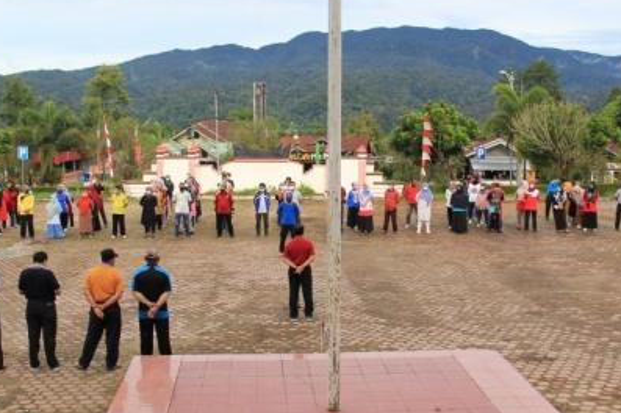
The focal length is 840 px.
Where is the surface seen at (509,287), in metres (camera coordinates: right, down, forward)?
(3.45, 1.40, 14.61)

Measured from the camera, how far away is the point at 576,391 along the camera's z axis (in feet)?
28.7

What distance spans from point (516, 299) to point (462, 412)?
6296mm

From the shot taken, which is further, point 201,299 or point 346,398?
point 201,299

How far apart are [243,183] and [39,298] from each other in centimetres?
3023

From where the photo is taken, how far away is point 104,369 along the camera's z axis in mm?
9537

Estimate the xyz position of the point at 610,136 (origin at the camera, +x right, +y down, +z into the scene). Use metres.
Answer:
(20.68, -4.79, 58.32)

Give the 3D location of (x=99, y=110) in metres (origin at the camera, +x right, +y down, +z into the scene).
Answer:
(-15.63, -7.11, 61.51)

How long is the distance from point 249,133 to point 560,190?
46415 mm

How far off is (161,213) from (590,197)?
11.2 m

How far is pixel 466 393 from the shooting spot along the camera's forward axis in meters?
8.06

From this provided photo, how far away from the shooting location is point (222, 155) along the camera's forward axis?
142 ft

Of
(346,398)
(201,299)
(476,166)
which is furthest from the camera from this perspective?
(476,166)

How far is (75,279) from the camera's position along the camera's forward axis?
49.7 ft

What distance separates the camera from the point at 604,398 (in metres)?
8.55

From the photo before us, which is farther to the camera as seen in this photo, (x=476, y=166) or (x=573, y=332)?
(x=476, y=166)

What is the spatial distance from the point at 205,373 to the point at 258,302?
460 centimetres

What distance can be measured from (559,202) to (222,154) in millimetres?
25168

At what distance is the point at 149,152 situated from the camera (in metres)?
58.9

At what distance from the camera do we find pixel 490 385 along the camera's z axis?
8.31m

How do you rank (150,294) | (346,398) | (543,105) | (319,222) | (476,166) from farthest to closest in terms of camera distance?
(476,166), (543,105), (319,222), (150,294), (346,398)

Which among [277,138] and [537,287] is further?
[277,138]

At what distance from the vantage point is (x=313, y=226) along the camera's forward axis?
24211mm
